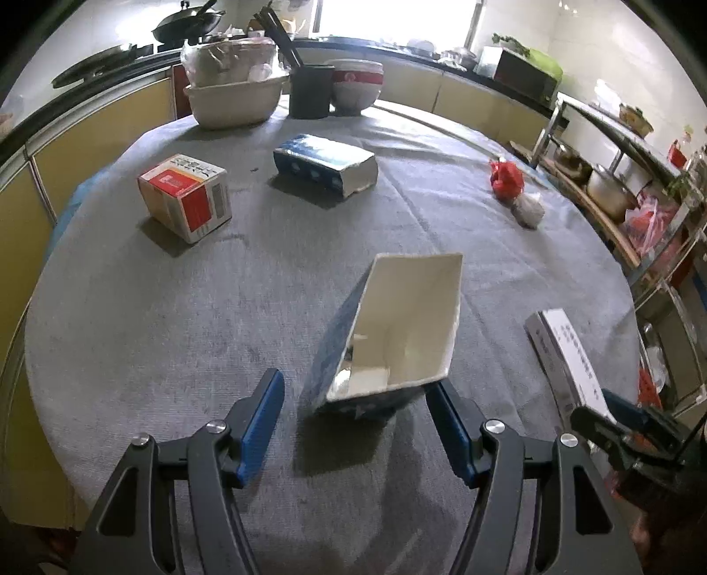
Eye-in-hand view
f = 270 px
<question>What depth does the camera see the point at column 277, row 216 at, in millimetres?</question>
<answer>213 millimetres</answer>
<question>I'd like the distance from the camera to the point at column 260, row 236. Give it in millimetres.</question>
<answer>196 millimetres</answer>
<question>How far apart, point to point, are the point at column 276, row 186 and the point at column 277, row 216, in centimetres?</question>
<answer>5.2 centimetres</answer>
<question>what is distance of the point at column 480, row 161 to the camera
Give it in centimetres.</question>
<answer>38.9 centimetres</answer>
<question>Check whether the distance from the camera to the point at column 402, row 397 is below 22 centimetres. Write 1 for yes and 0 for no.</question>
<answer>1</answer>
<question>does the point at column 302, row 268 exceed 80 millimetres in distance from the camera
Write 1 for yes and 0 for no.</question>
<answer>1</answer>
